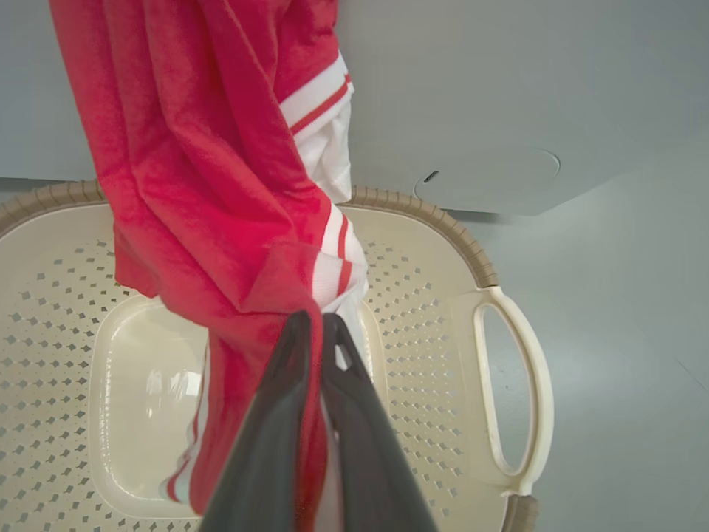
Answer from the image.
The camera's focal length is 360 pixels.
Any idea how far the point at (4, 219) is from the point at (476, 369)? [inches] 8.9 in
Let me know the depth of the point at (122, 320). [inches] 9.3 in
Out of the point at (4, 219) and the point at (407, 264), which is closer in? the point at (4, 219)
Depth reading at the point at (566, 29)? [inches] 6.3 in
closer one? the point at (544, 227) / the point at (476, 369) the point at (476, 369)
What depth does the camera see the point at (617, 318) at? [inches] 17.4 in
Between the point at (544, 227) and the point at (566, 29), what's the distance? [inches] 12.0 in
